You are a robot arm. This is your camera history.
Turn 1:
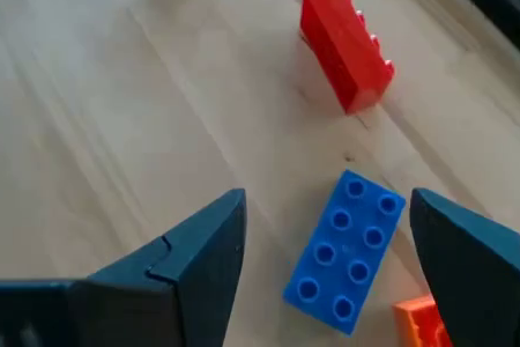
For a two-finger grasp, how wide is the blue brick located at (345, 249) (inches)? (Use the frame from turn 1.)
1.3 inches
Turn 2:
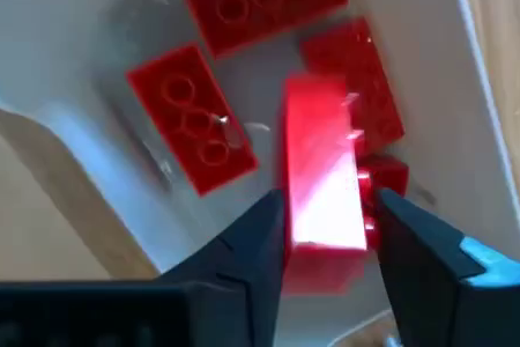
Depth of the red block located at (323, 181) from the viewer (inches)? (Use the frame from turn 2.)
4.1 inches
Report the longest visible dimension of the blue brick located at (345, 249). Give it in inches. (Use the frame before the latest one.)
2.5 inches
